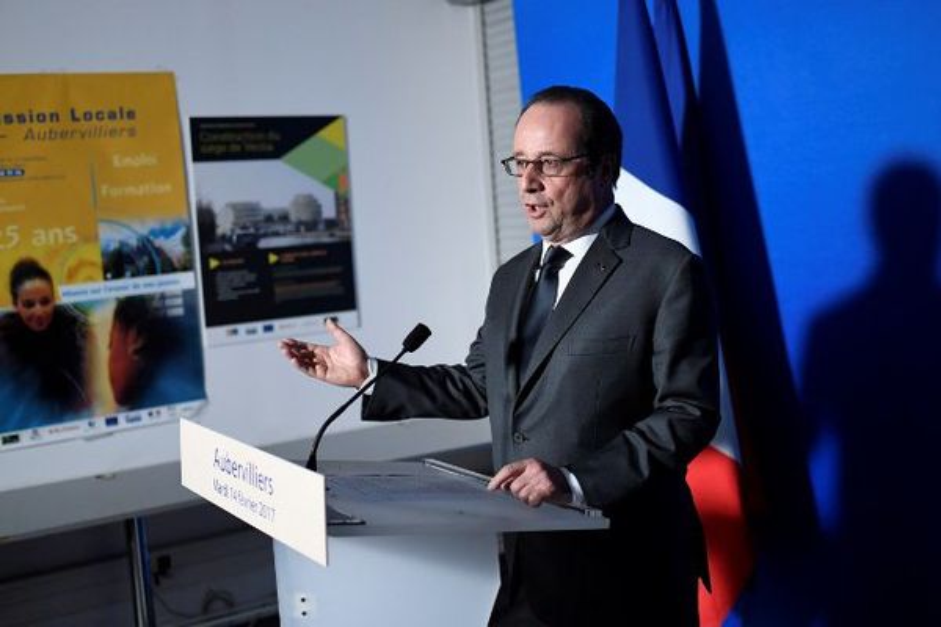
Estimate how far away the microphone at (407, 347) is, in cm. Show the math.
Opposite edges: (425, 324), (305, 465)
Physical size across the line of sight ≈ 29.3 cm
Apparent size = √((425 - 305)² + (465 - 324)²) = 185 px
Focal length ≈ 1090 px
Depth = focal length · physical size / apparent size = 1090 · 29.3 / 185 = 172.6 cm
